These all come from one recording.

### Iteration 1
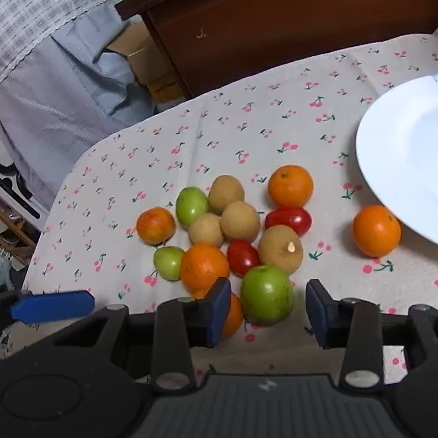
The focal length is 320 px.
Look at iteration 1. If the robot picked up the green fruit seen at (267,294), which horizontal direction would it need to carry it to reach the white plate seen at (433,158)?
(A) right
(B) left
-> A

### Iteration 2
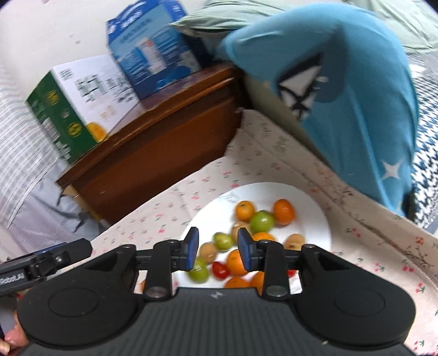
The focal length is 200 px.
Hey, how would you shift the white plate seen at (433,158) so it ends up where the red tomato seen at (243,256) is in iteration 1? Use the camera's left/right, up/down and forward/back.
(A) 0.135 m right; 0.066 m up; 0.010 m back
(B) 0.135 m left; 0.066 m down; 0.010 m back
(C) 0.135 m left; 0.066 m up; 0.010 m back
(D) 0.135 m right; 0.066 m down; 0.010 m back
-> B
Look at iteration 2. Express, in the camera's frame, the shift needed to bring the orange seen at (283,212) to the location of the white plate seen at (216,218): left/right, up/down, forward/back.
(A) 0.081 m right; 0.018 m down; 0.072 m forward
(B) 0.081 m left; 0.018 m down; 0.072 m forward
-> B
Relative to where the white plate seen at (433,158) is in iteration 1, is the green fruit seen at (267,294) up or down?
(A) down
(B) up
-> A
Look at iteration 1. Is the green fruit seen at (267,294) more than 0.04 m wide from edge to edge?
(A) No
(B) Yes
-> A
